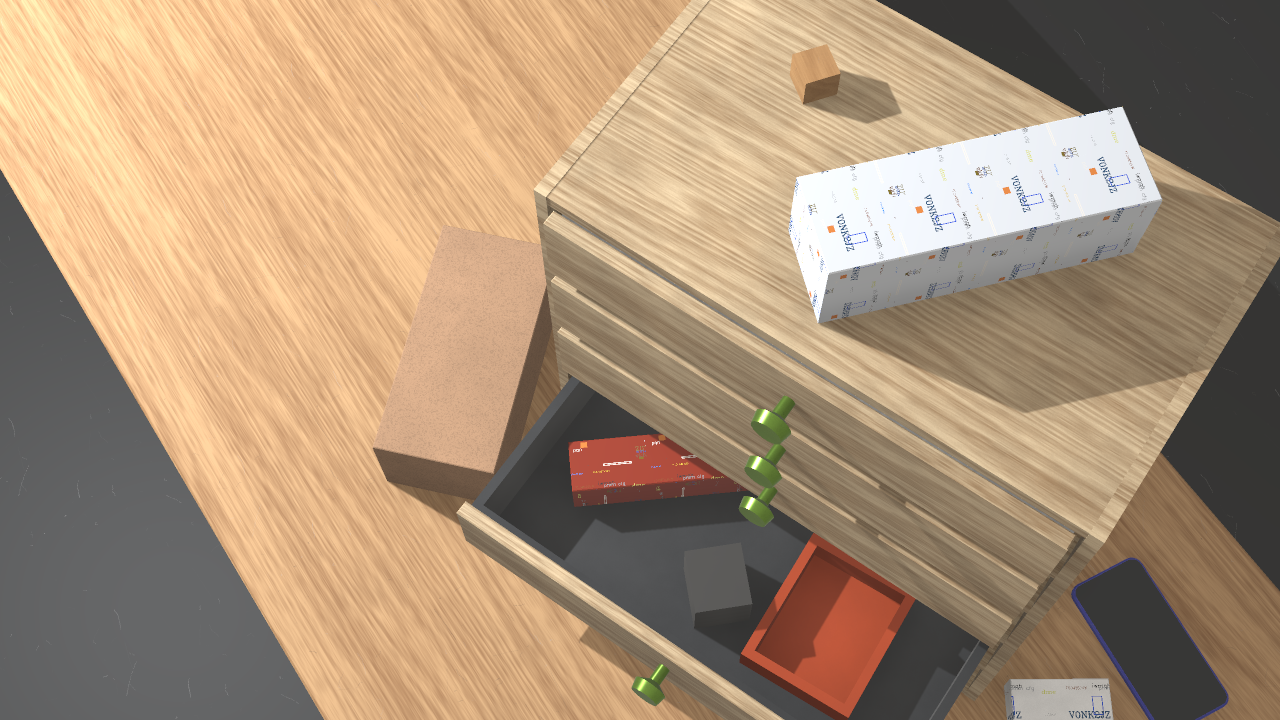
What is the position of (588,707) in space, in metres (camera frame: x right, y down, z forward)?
(-0.044, 0.297, 1.391)

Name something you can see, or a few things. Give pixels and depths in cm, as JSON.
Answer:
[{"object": "tray", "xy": [827, 629], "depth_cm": 131.2}, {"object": "box", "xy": [467, 365], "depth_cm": 142.7}]

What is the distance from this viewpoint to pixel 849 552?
4.086 ft

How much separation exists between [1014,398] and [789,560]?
0.361 meters

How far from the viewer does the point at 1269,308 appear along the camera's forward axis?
249.6cm

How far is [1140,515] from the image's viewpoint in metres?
1.456

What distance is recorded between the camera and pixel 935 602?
1217 mm

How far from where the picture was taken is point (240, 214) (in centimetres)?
159.0

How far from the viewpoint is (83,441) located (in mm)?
2425

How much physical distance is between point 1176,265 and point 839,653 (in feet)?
1.400

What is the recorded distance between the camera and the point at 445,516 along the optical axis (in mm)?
1462

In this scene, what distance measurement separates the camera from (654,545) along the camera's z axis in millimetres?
1345

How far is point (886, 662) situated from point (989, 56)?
5.304 ft

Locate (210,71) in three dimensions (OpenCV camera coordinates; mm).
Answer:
(-437, -294, 1658)

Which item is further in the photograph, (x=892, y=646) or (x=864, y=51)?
(x=892, y=646)

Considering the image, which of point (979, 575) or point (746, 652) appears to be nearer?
point (979, 575)

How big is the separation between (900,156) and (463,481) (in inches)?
22.30
